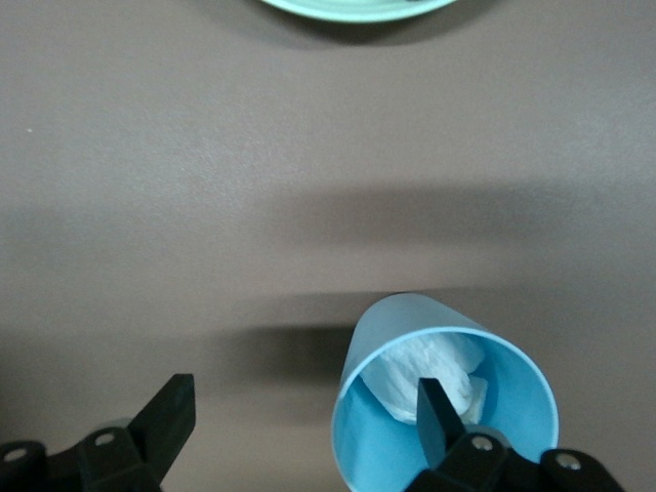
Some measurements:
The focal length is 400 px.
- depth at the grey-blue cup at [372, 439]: 16.7 cm
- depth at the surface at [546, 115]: 19.7 cm
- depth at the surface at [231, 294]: 21.3 cm
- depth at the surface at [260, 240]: 20.8 cm
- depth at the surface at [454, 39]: 19.2 cm
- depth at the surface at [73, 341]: 21.8 cm
